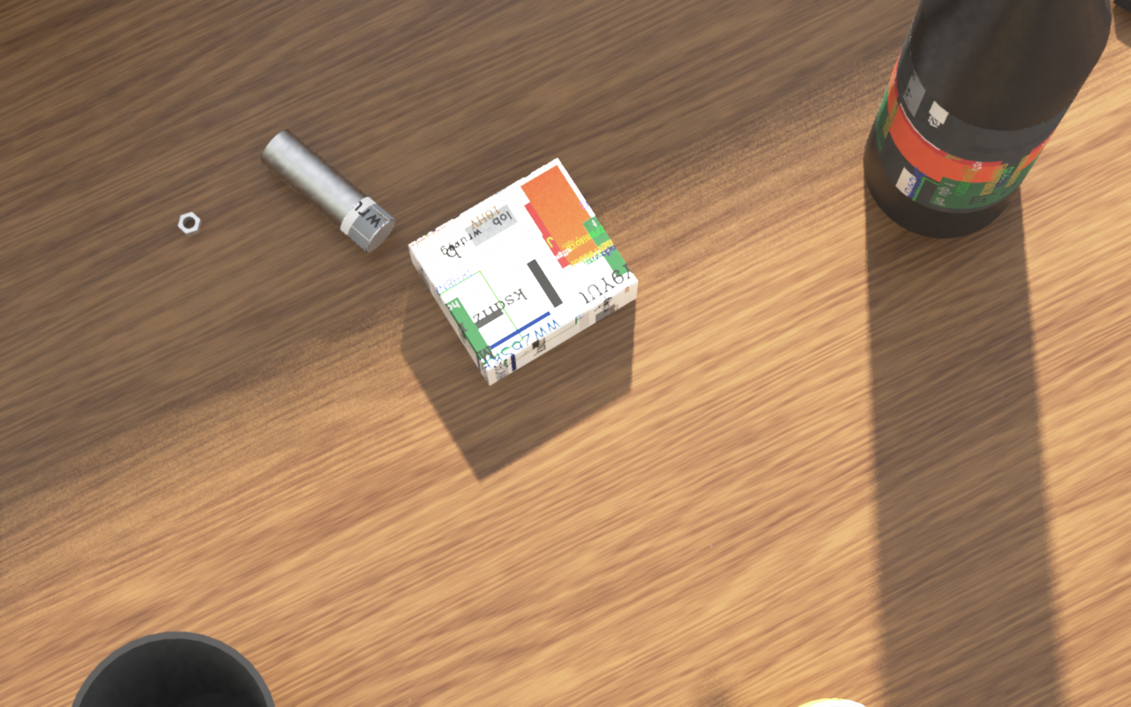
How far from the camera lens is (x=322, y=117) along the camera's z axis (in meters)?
1.045

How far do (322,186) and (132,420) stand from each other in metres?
0.143

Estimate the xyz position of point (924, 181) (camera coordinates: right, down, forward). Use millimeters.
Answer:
(163, -78, 963)

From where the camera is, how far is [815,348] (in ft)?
3.329

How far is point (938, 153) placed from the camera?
92.6cm

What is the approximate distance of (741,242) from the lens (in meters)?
1.028

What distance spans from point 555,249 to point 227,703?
0.849ft

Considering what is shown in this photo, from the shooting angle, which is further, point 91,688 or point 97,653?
point 97,653

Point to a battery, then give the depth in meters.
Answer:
(328, 190), 1.013 meters

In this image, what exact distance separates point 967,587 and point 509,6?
362 millimetres

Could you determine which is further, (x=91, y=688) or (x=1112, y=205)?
(x=1112, y=205)

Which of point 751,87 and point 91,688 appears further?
point 751,87

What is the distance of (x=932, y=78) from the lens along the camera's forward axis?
87.2cm

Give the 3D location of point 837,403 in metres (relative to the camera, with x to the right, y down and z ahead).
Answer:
(0.129, 0.024, 1.008)

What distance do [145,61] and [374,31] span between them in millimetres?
115

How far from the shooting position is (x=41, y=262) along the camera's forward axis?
1.027 meters

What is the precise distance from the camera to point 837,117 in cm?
104.4

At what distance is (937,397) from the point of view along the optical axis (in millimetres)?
1008
